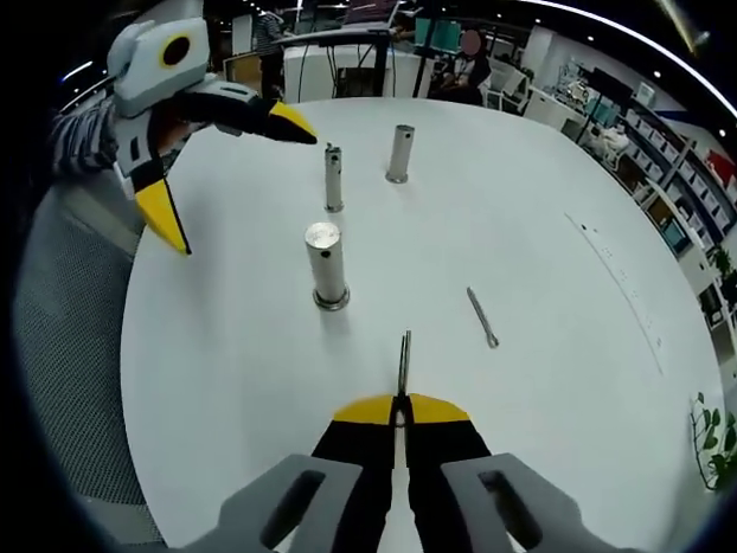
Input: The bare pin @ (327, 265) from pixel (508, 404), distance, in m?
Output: 0.153 metres
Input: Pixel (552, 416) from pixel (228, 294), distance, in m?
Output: 0.270 metres
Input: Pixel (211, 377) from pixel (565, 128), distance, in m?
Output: 3.990 metres
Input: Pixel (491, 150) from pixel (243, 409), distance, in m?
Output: 0.475 metres
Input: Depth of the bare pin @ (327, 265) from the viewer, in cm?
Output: Depth: 13.6 centimetres.
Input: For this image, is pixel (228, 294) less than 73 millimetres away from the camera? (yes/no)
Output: no
